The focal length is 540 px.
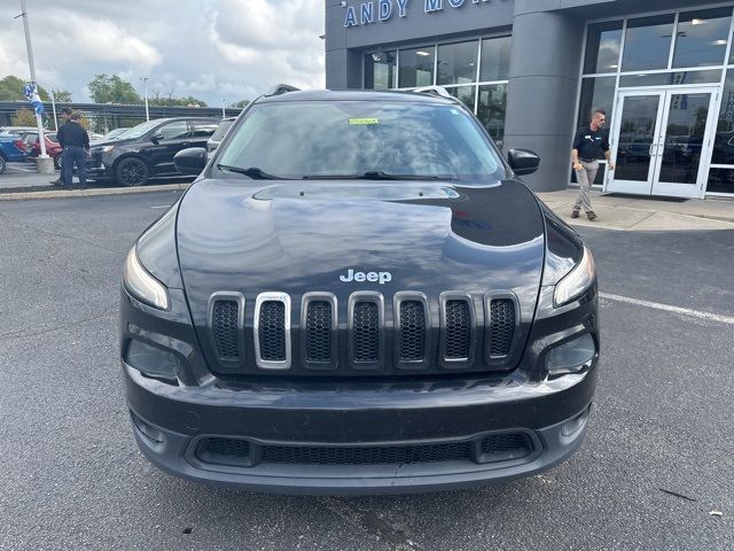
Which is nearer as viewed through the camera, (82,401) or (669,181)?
(82,401)

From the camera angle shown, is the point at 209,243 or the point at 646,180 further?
the point at 646,180

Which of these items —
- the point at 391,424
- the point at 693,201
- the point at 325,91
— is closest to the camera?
the point at 391,424

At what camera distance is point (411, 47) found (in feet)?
57.5

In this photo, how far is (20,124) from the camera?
48594 mm

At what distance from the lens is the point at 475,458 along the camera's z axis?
1.94 m

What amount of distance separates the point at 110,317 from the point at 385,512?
327 cm

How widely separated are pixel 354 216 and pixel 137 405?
1.16m

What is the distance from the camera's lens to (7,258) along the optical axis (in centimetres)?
665

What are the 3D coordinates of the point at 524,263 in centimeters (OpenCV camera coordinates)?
(61, -5, 209)

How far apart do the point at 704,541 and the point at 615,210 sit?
32.3ft

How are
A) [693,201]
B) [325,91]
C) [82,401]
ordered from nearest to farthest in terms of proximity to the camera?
1. [82,401]
2. [325,91]
3. [693,201]

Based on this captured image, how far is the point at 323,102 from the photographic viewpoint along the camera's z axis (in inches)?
146

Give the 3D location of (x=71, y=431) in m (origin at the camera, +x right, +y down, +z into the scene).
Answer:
(-1.58, 0.83, 2.88)

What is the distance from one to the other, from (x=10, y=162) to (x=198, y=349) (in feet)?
82.4

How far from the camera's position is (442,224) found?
233 cm

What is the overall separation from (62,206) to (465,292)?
449 inches

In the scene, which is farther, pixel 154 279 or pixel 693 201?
pixel 693 201

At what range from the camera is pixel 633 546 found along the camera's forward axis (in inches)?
82.7

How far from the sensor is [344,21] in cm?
1830

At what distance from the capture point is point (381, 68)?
18.6 meters

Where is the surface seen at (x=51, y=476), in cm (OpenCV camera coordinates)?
(-146, 93, 250)

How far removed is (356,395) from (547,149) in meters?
13.2
